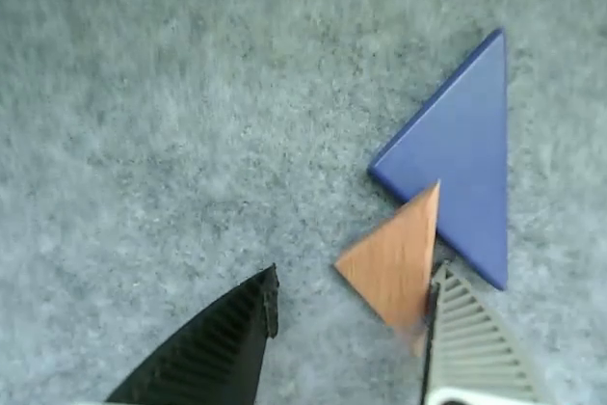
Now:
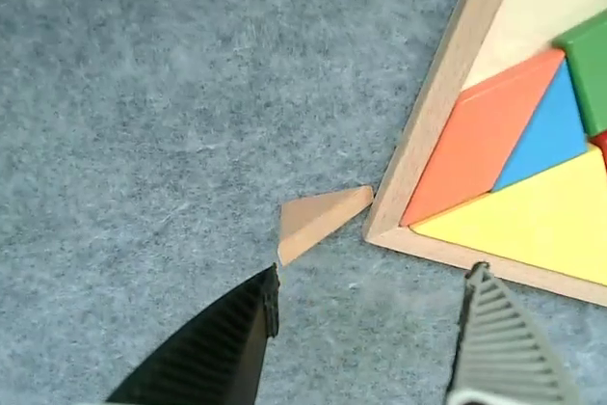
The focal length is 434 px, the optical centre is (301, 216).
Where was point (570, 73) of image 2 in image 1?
out of view
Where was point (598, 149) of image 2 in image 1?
out of view
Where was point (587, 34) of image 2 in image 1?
out of view
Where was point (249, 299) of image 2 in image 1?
on the gripper
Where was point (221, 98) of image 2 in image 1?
out of view
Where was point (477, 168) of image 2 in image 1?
out of view
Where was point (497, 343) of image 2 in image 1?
on the gripper
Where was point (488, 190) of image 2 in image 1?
out of view
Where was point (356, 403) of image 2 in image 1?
out of view
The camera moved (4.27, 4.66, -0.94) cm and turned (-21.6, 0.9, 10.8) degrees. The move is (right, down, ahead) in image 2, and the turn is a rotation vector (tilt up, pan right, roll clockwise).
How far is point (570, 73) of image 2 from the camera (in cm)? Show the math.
In image 1: out of view, so can't triangulate
Depth ~ 13.6 cm
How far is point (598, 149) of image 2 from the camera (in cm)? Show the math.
In image 1: out of view, so can't triangulate
Depth ~ 14.7 cm
